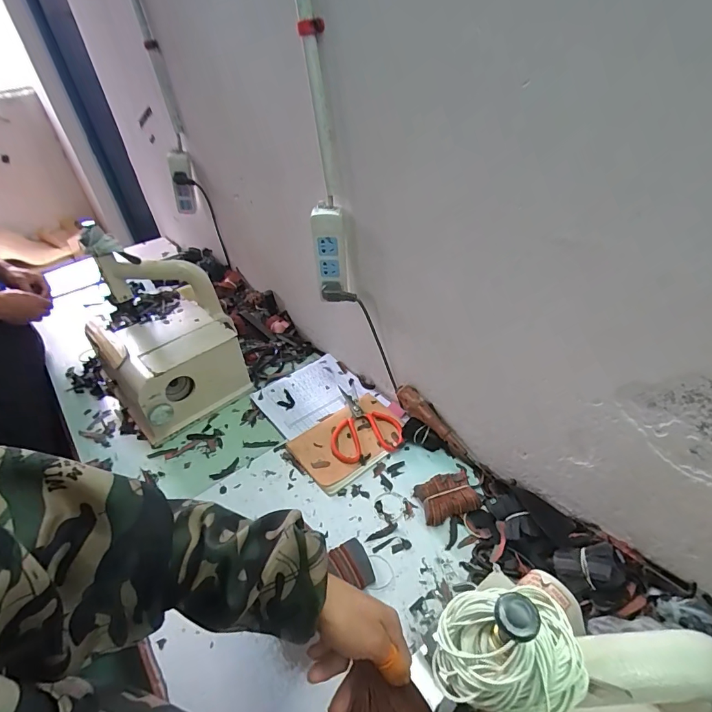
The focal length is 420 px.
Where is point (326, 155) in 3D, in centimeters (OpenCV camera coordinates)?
(-4.5, -31.0, 64.4)

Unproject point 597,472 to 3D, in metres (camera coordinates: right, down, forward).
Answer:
(0.306, 0.147, 0.529)

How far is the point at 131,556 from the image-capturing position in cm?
32.3

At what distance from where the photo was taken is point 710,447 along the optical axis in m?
0.406

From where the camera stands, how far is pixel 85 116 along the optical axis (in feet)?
6.928

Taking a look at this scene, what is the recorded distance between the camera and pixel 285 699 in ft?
1.620

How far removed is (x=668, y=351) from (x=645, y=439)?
0.369 feet

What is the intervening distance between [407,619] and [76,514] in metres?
0.422

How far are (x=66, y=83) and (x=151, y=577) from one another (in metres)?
2.474

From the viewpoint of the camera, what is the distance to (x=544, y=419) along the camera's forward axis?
0.560 metres

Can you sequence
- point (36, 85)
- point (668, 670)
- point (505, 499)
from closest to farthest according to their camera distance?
point (668, 670) → point (505, 499) → point (36, 85)

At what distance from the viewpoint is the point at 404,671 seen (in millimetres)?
355

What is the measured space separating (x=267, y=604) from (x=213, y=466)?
0.466 meters

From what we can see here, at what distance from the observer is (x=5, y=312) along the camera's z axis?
90.0 centimetres

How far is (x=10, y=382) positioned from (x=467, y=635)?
3.512 feet

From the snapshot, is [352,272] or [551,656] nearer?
[551,656]

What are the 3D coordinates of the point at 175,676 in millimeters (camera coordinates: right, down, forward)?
(-225, 401, 521)

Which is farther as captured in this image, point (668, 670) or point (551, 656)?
point (668, 670)

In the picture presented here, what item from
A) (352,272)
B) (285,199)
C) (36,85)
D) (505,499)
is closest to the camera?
(505,499)

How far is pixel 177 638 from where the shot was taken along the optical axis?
0.549 meters

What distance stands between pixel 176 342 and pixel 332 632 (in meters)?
0.667

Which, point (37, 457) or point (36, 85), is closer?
point (37, 457)

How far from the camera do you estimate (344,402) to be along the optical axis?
0.859 meters
